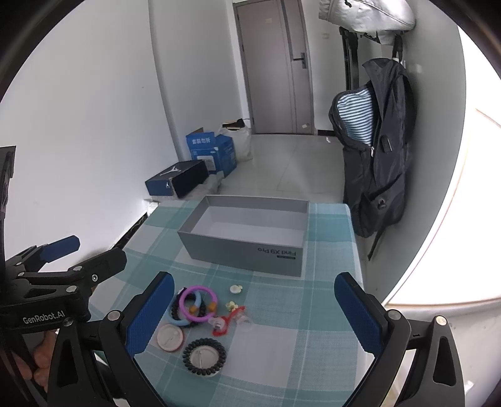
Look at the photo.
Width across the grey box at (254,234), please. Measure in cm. 11.6
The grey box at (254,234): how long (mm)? 197
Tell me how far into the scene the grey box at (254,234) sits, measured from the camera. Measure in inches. 13.0
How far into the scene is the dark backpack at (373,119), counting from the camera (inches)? 13.9
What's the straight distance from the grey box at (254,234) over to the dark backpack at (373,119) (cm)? 38.2
